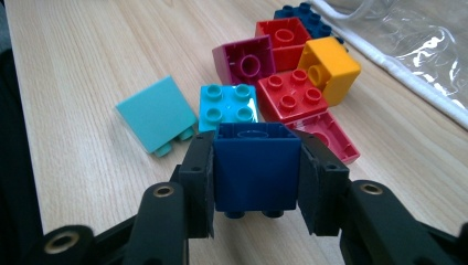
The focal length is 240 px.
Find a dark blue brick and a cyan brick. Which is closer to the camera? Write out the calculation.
Dark blue brick: pixel (256, 170), depth ≈ 8.5 cm
Cyan brick: pixel (229, 105), depth ≈ 13.4 cm
Compare the depths: 8.5 < 13.4
Answer: dark blue brick
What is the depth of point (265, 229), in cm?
11.8
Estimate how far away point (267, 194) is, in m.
0.086
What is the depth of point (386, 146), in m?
0.147
